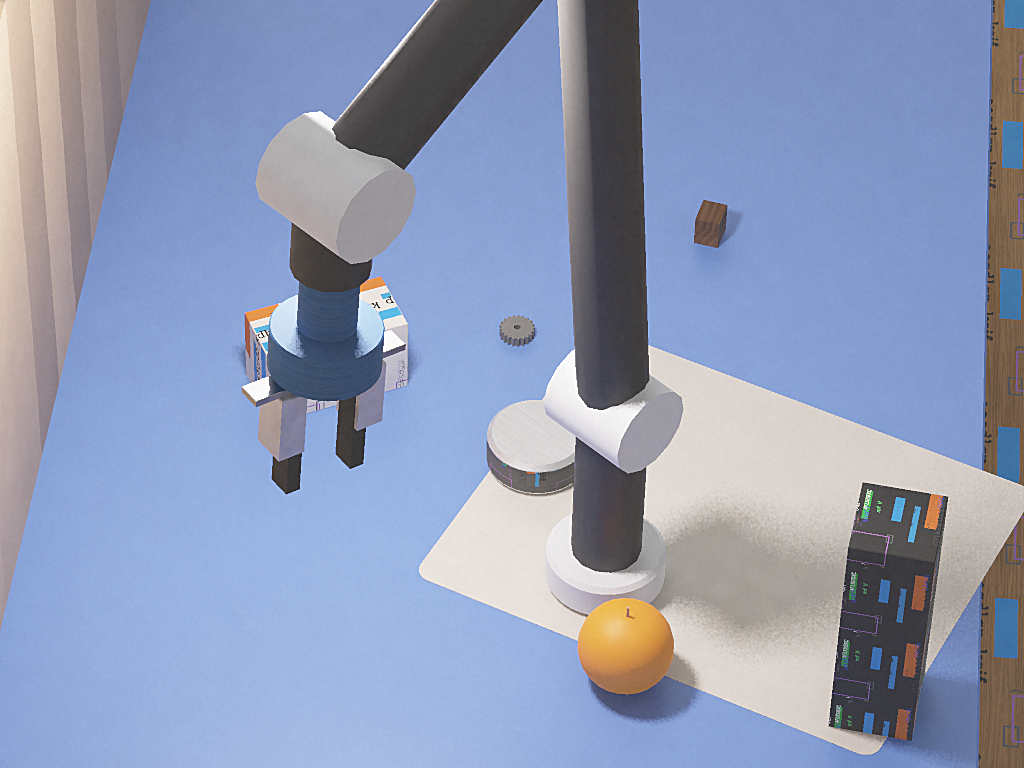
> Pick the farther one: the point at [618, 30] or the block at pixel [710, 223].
the block at pixel [710, 223]
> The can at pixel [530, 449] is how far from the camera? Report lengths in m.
3.57 m
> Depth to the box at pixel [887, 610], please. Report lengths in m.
3.29 m
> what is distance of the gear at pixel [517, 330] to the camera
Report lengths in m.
3.71 m
